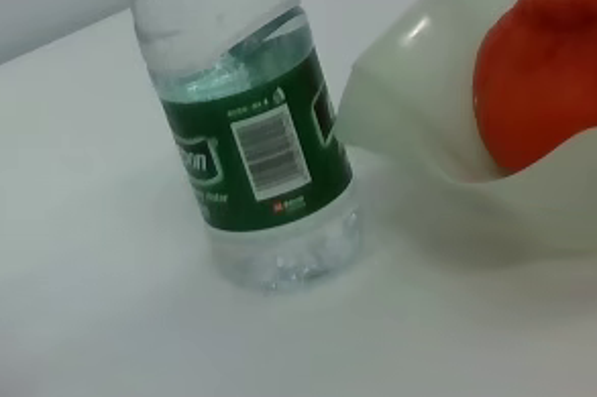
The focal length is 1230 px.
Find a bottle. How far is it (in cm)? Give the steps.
Pixel: (245, 115)
Opposite edges: (148, 70), (307, 17)
Span in pixels = sqrt((307 - 148)^2 + (70 - 17)^2) = 168 px
Real span: about 5.8 cm
Depth = focal length * real span / span in pixels = 1230 * 5.8 / 168 = 42.5 cm
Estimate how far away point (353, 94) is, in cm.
46.1
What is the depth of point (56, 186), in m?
0.628
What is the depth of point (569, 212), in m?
0.385
